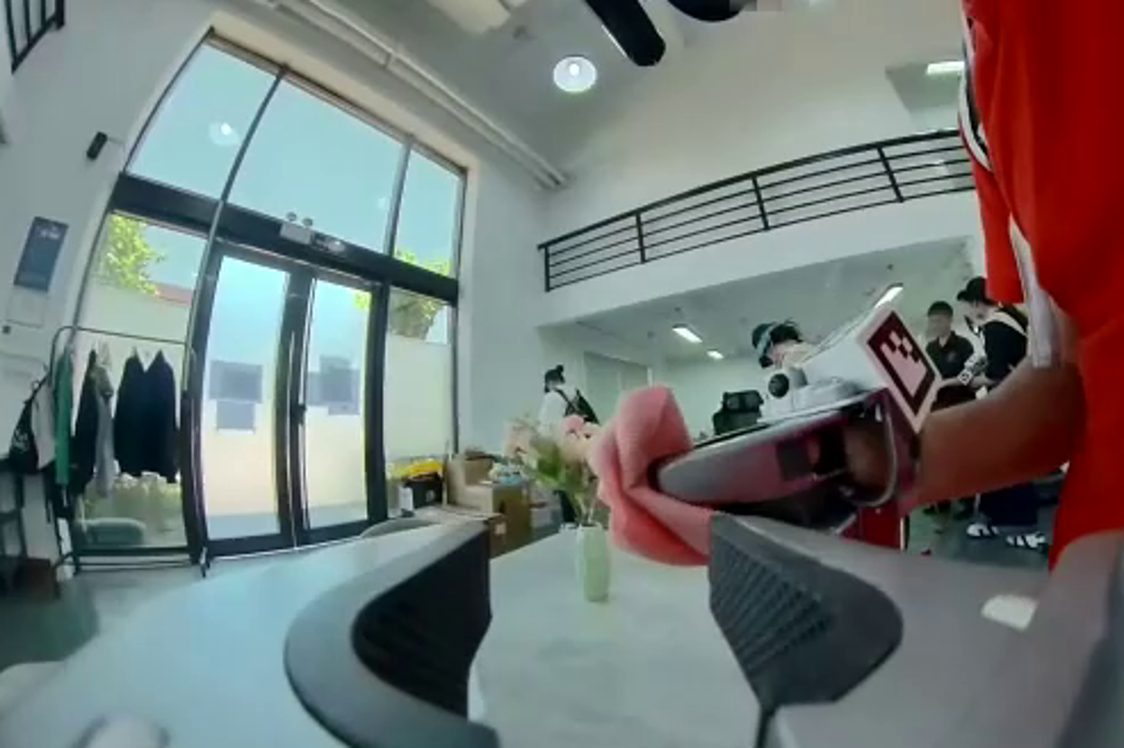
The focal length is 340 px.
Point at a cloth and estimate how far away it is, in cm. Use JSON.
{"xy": [669, 530], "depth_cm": 14.9}
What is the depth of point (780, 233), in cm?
350.0
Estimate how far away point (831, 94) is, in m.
3.295
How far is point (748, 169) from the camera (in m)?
3.791
